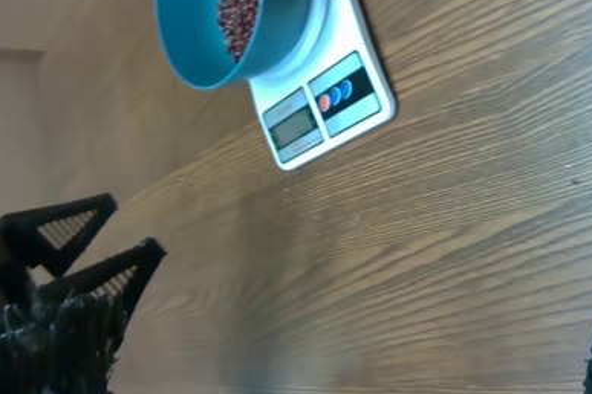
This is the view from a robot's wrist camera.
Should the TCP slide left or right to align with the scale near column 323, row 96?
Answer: The scale near column 323, row 96? left.
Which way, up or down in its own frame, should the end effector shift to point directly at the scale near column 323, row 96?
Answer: It's down.
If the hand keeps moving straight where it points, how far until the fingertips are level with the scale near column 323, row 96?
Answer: 13.6 inches in the pointing direction.
